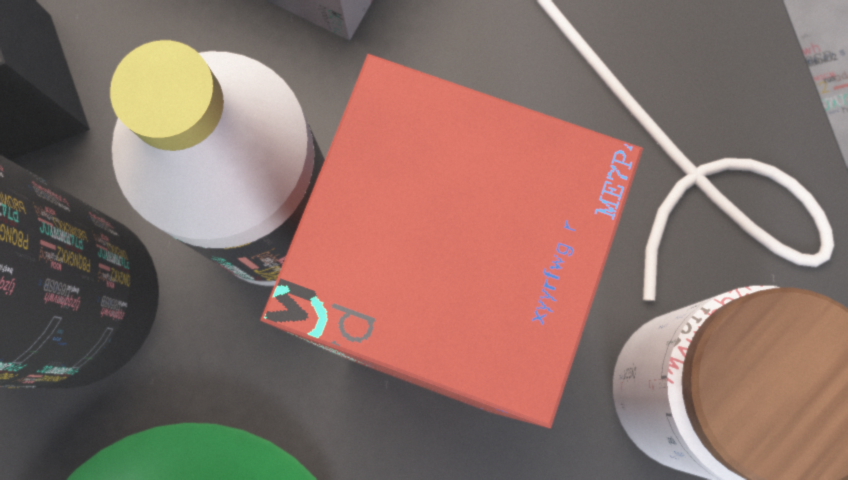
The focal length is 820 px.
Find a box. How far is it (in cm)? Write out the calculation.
Location: (454, 241)
Edge pixels: (312, 193), (595, 290)
Apparent span = sqrt((595 - 312)^2 + (290 - 193)^2) = 299 px
Physical span: about 7.2 cm
Distance = focal length * physical span / apparent span = 820 * 7.2 / 299 = 19.7 cm
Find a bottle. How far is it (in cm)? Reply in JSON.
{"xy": [214, 154], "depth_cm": 26.1}
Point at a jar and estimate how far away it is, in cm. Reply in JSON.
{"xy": [741, 386], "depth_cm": 27.8}
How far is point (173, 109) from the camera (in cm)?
23.9
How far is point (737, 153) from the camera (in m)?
0.415
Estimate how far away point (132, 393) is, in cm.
39.5
